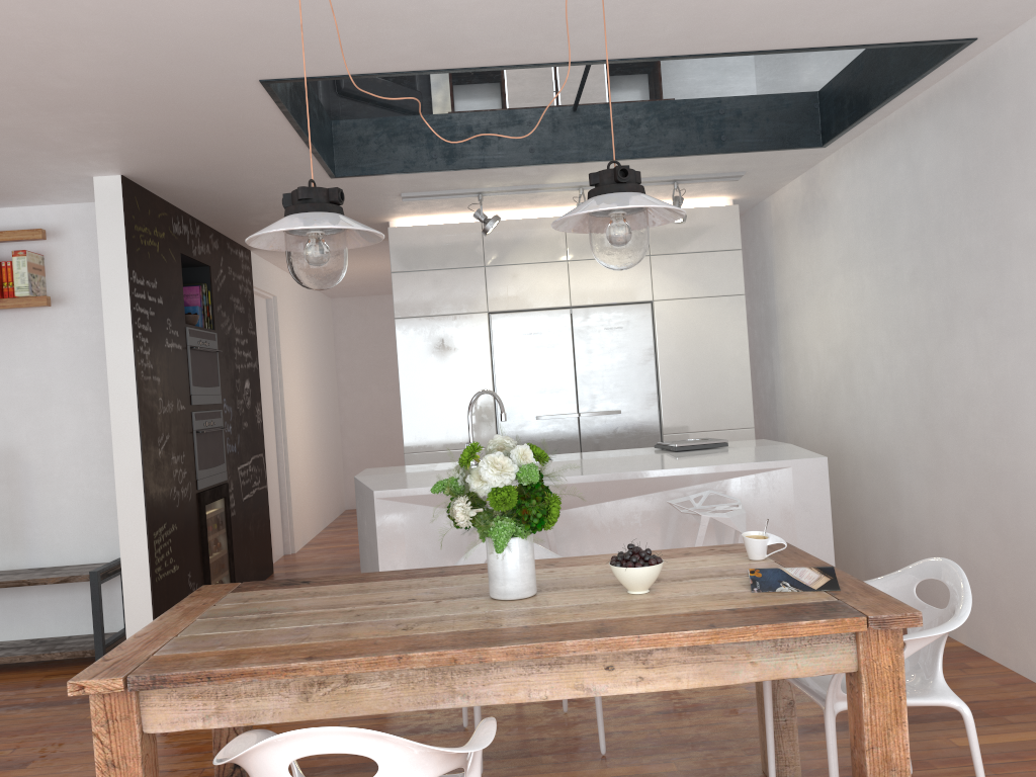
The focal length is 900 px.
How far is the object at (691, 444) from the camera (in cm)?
488.4
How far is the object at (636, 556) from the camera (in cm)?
240.2
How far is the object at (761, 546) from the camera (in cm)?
270.7
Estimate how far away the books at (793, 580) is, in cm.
241.1
